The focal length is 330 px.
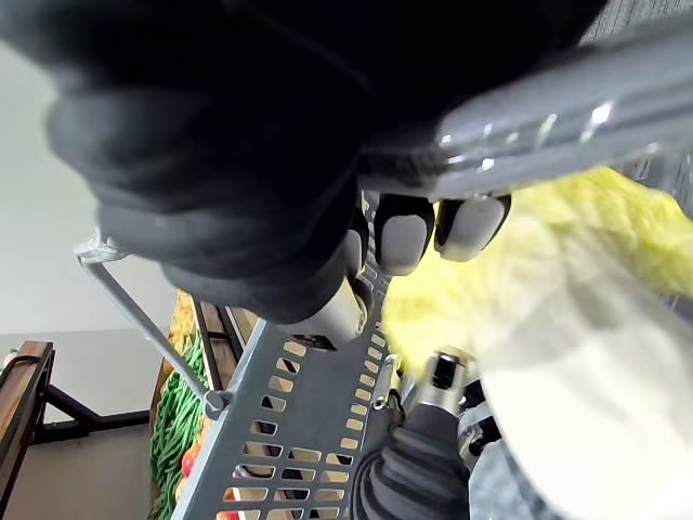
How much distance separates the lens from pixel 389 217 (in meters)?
0.09

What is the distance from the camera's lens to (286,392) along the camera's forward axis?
250 millimetres

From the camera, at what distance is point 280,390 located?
24.7cm

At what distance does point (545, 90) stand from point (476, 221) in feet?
0.14

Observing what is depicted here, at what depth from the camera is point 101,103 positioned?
0.04m

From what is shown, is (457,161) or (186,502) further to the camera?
(186,502)

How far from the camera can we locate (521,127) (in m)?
0.06

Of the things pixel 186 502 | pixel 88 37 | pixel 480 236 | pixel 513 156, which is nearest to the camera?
pixel 88 37

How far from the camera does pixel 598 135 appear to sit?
0.177 ft

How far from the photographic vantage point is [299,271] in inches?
2.80

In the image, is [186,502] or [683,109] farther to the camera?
[186,502]

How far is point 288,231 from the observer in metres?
0.06

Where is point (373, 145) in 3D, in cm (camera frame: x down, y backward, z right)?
(-2.6, -6.8, 0.7)

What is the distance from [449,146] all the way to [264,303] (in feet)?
0.17

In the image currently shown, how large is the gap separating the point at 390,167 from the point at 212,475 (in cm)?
22.7

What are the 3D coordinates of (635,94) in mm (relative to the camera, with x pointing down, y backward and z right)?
(-28, -50, 46)

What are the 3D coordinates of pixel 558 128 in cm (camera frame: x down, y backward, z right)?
(-2.4, -5.5, 3.7)

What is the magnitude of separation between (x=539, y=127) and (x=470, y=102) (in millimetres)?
13

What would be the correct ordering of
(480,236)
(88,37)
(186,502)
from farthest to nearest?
(186,502) → (480,236) → (88,37)

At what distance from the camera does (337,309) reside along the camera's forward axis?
8.9 cm

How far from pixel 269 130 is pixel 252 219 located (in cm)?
1.4

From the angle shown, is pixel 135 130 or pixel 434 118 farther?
pixel 434 118

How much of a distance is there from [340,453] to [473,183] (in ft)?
0.88
